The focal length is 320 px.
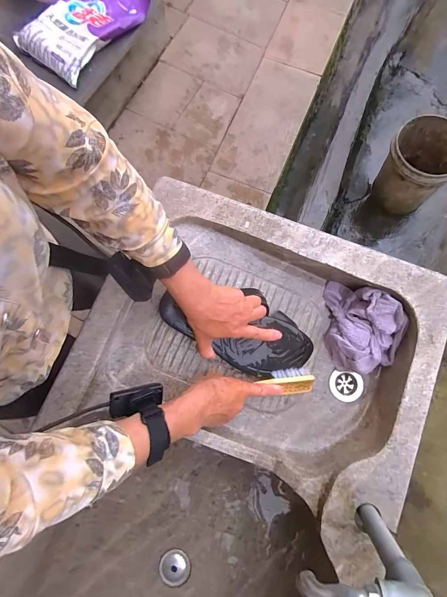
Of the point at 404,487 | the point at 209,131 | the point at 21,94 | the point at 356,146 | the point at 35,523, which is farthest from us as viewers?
the point at 356,146

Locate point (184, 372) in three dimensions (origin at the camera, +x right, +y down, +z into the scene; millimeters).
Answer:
(-64, 125, 563)

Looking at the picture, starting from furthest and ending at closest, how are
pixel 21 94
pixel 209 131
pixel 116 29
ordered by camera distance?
pixel 209 131 → pixel 116 29 → pixel 21 94

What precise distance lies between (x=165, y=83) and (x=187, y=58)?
17.4 centimetres

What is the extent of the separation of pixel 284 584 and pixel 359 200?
1605mm

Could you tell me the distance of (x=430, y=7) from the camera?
1714mm

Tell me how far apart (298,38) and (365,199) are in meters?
0.843

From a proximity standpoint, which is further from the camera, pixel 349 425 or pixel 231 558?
pixel 231 558

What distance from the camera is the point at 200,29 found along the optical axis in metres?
1.527

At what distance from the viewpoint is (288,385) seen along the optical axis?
1.788ft

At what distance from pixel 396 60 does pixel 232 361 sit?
2.409 metres

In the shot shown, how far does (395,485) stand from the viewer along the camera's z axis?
0.457m

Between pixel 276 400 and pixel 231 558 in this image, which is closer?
pixel 276 400

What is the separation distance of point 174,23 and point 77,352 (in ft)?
5.650

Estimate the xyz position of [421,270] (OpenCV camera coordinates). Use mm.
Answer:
(331, -48, 510)

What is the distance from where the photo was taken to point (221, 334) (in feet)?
1.653

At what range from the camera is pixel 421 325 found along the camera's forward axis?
0.492 meters

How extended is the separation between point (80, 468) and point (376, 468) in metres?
0.392

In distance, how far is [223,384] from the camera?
48.8 centimetres

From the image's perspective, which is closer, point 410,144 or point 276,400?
point 276,400

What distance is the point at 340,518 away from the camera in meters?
0.458

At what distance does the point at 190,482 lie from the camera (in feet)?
2.244

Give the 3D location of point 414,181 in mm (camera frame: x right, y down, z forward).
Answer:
(838, -514, 1327)
